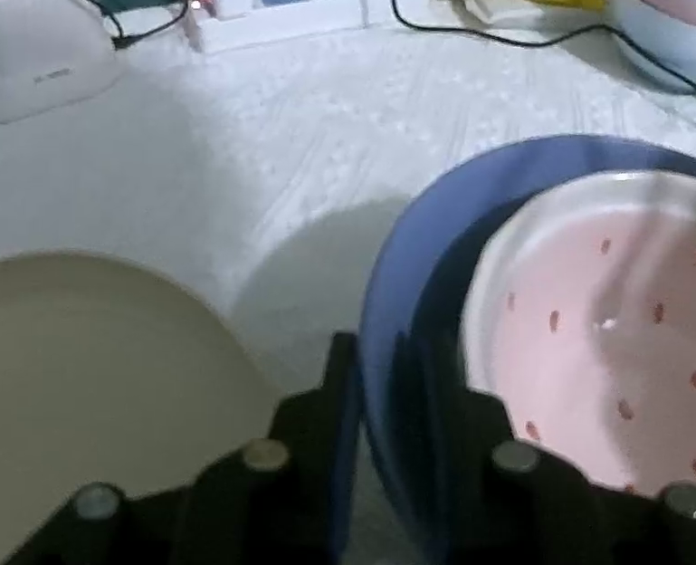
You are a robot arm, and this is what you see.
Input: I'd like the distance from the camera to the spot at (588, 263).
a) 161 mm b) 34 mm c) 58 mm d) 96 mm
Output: a)
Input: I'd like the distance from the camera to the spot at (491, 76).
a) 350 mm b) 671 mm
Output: a)
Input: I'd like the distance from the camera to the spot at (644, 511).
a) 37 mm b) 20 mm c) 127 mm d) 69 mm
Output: d)
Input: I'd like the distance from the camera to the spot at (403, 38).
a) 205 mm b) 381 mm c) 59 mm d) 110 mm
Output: b)
